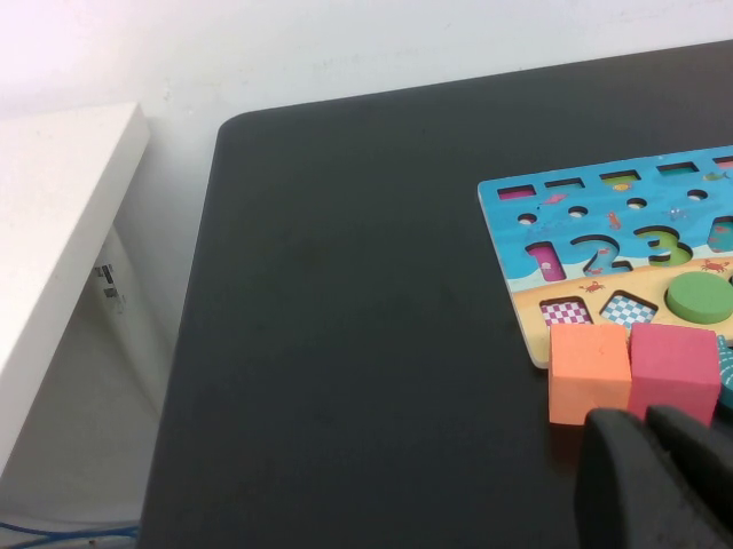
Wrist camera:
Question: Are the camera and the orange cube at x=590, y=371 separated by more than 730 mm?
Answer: no

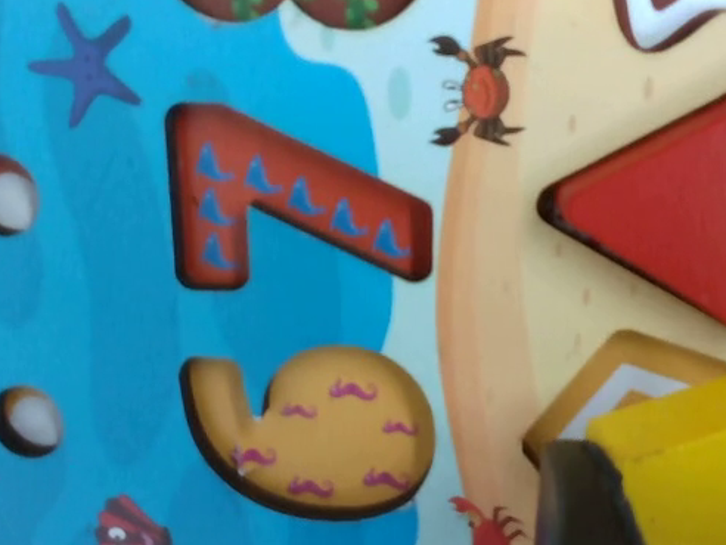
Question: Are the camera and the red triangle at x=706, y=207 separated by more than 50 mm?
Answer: yes

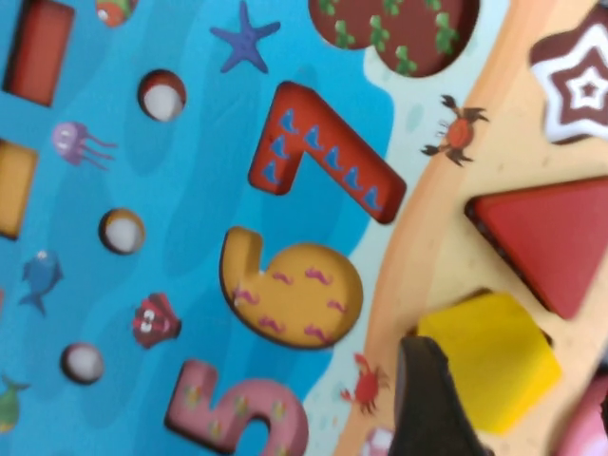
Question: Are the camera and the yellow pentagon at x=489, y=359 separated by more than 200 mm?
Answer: no

